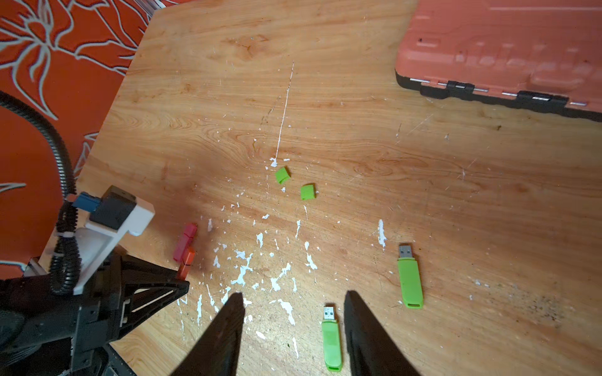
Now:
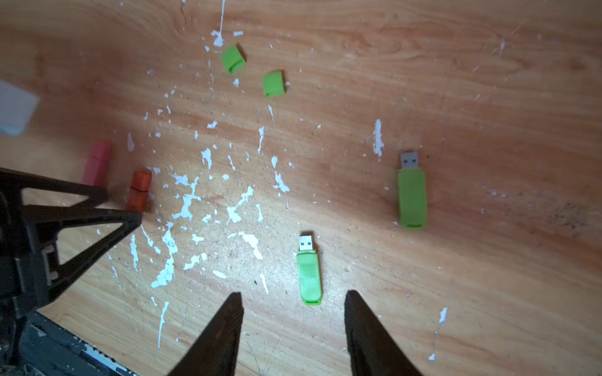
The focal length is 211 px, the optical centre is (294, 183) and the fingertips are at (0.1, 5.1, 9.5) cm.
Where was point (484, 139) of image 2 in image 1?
[462, 239]
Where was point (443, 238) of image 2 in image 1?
[441, 319]
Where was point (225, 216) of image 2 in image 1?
[269, 285]
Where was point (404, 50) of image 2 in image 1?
[395, 174]
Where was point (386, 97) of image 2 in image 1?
[385, 204]
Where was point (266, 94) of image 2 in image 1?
[302, 198]
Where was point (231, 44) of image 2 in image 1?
[282, 166]
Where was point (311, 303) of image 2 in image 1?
[333, 369]
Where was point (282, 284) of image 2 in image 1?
[310, 350]
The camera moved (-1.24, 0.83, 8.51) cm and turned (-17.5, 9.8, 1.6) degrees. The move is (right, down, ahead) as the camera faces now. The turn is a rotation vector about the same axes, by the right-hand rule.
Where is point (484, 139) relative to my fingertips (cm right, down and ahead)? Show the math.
Same point in image 1: (462, 239)
Lens distortion: small
Corrected for the turn = (462, 239) rotated by (17.5, -9.8, -1.6) degrees = (407, 167)
Parallax in x = 407 - 484 = -77 px
Pixels from centre = 407 - 294 = 113 px
Depth = (focal length × move right - pixels from centre × move ahead) / parallax = (211 × (-1.24) - 113 × 8.51) / (-77) = (-261.64 - 961.63) / (-77) = -1223.27 / (-77) = 15.9 cm
Right of the camera ≈ 14.4 cm
Down from the camera ≈ -3.1 cm
Offset = (right, down, depth) - fingertips = (14.4, -3.1, 15.9) - (0.1, 5.1, 9.5) = (14.3, -8.2, 6.4) cm
Between the fingers? no
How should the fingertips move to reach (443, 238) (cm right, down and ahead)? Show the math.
Same point in image 1: (441, 319)
Lens distortion: small
Corrected for the turn = (441, 319) rotated by (17.5, -9.8, -1.6) degrees = (381, 230)
Parallax in x = 381 - 443 = -62 px
Pixels from centre = 381 - 294 = 87 px
Depth = (focal length × move right - pixels from centre × move ahead) / parallax = (211 × (-1.24) - 87 × 8.51) / (-62) = (-261.64 - 740.37) / (-62) = -1002.01 / (-62) = 16.2 cm
Right of the camera ≈ 11.5 cm
Down from the camera ≈ 3.9 cm
Offset = (right, down, depth) - fingertips = (11.5, 3.9, 16.2) - (0.1, 5.1, 9.5) = (11.4, -1.2, 6.7) cm
Between the fingers? no
